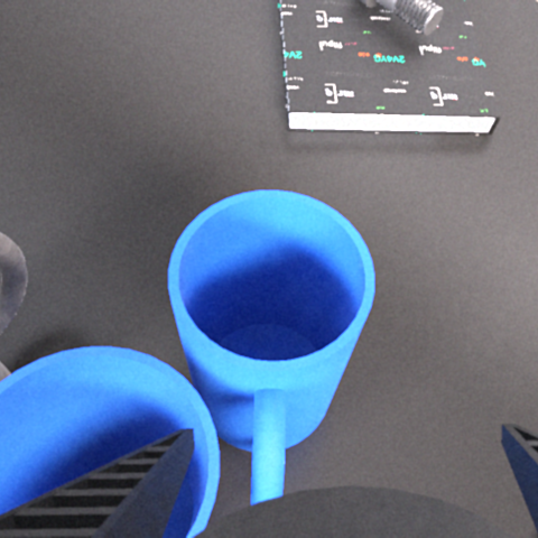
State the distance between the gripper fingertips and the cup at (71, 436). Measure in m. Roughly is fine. 0.13m from the fingertips.
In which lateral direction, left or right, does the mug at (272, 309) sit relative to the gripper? That's left.
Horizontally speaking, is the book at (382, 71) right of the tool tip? yes
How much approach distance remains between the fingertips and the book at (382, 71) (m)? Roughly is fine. It's 0.27m.
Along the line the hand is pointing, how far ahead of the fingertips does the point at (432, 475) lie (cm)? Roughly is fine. 13cm in the pointing direction.
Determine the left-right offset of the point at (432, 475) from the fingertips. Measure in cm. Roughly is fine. 4cm right.
